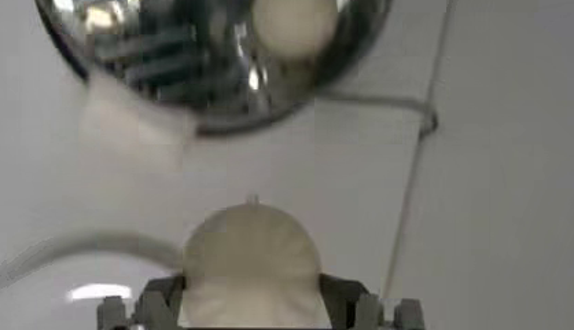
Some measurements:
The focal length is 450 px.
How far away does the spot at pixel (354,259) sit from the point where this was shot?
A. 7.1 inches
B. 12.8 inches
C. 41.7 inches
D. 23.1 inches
D. 23.1 inches
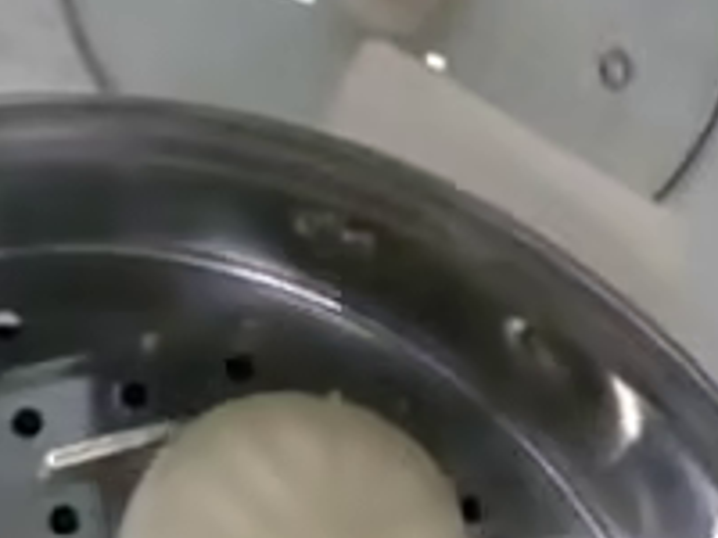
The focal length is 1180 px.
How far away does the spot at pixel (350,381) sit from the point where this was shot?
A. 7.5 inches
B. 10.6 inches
B. 10.6 inches
